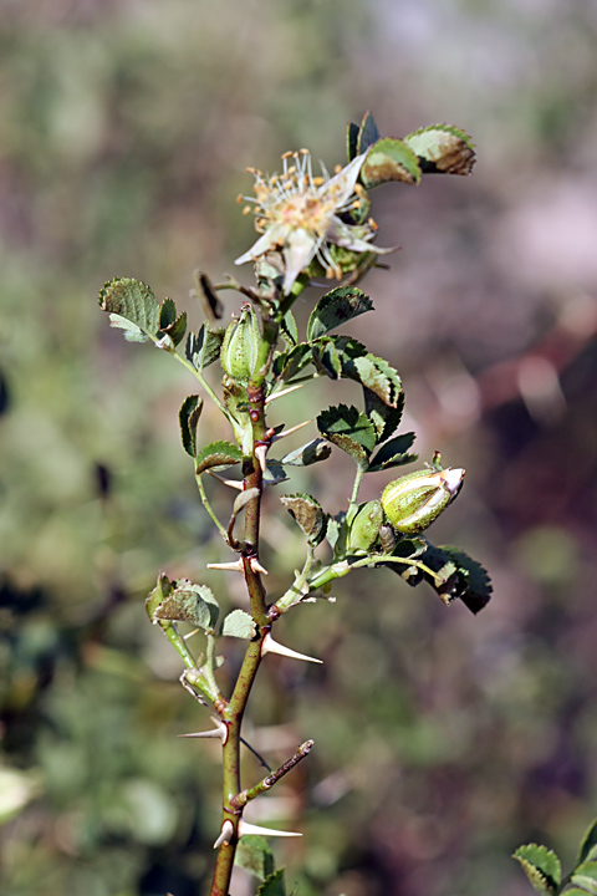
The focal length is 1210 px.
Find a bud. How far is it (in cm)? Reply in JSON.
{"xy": [419, 498], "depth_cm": 19.9}
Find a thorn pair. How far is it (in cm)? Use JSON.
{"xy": [248, 830], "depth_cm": 20.9}
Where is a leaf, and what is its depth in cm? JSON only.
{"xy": [443, 149], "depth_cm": 19.6}
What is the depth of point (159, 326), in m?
0.214
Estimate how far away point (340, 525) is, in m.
0.211
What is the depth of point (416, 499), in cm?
19.9
